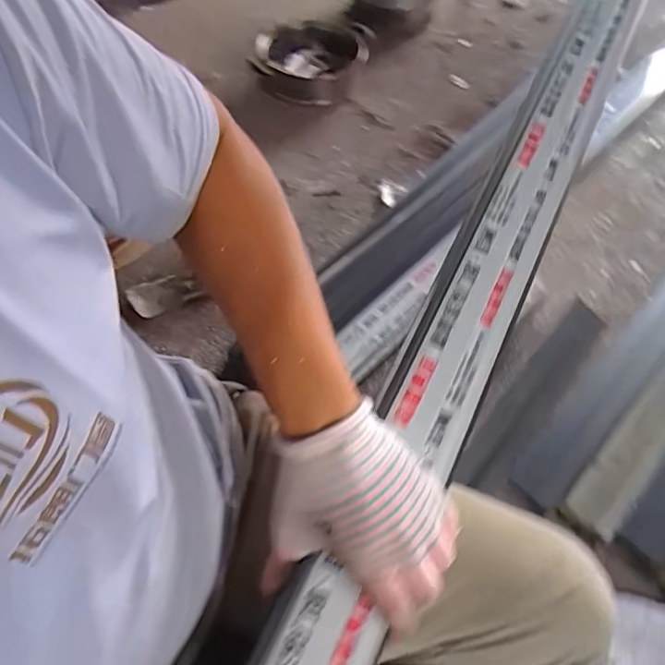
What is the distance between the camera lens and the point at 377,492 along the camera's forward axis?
358mm

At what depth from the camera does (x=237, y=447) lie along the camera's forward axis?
0.492m

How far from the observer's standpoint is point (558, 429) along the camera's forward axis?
918 mm

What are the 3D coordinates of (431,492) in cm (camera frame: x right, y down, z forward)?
(6.9, 11.2, 38.4)

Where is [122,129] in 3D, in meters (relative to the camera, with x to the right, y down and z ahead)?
(-0.110, -0.106, 0.289)

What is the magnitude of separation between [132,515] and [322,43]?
1.652m

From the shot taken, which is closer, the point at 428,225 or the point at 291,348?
the point at 291,348

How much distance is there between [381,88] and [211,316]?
0.866m

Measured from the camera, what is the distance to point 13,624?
9.38 inches

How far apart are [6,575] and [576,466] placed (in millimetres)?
836

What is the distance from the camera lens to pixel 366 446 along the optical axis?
37.1 cm

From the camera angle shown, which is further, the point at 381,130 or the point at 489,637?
the point at 381,130

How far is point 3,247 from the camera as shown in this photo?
0.208 metres

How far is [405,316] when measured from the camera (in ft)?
3.188

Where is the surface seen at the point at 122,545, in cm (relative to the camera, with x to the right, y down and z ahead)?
(-10.8, 10.9, 28.2)

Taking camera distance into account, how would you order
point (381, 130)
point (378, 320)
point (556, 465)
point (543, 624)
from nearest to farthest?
point (543, 624) < point (556, 465) < point (378, 320) < point (381, 130)

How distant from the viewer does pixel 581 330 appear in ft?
3.405

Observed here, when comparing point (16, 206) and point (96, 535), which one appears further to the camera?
point (96, 535)

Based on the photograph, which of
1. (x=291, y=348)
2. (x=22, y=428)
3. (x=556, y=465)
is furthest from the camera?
(x=556, y=465)

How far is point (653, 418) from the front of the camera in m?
0.912

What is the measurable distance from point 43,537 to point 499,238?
42.2 cm

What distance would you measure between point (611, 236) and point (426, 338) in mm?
1024

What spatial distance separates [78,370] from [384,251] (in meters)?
0.940
